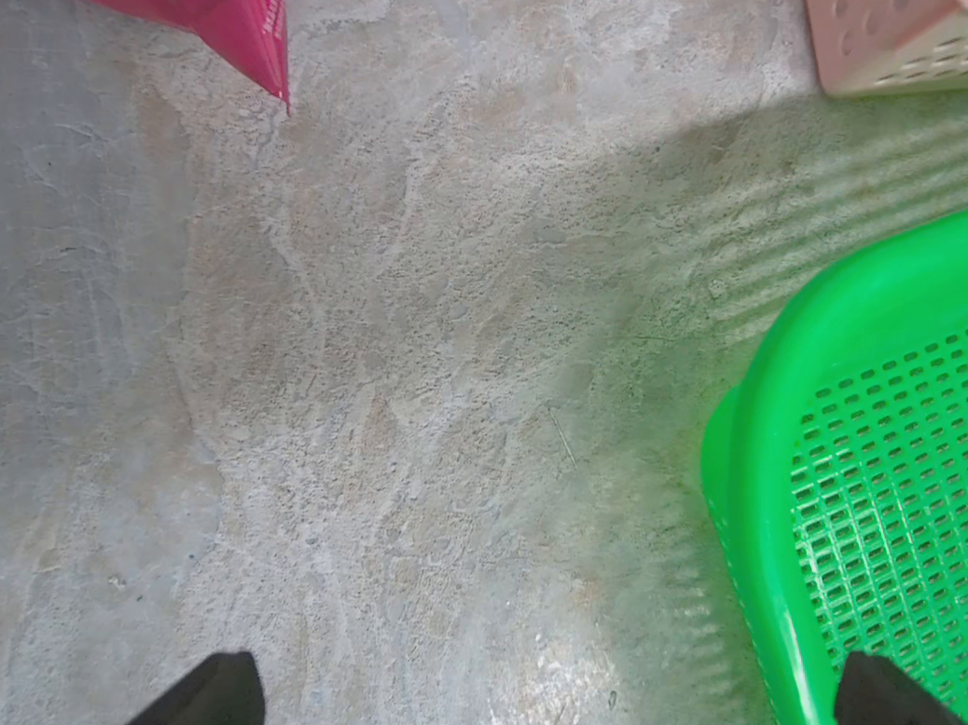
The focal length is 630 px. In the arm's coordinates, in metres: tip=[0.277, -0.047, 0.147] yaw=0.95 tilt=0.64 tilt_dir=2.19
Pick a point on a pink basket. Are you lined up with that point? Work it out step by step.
Pink basket: pixel (907, 24)
Spot straight below the gripper: (467, 516)
Gap right in the image ≈ 0.149 m
Gap up in the image ≈ 0.164 m
Image right, in the arm's axes = (cos(yaw), sin(yaw)) = (cos(0.95), sin(0.95)) = (0.582, 0.813)
Image up, in the arm's axes = (-sin(yaw), cos(yaw)) = (-0.813, 0.582)
Move = gap right × image right + gap up × image up = 0.149 × (0.582, 0.813) + 0.164 × (-0.813, 0.582) = (-0.047, 0.217) m
Goal = tip + move = (0.277, -0.047) + (-0.047, 0.217) = (0.230, 0.170) m
Length of the move = √((-0.047)² + 0.217²) = 0.222 m
Lined up (within 0.02 m)? 0.222 ≥ 0.02, so no
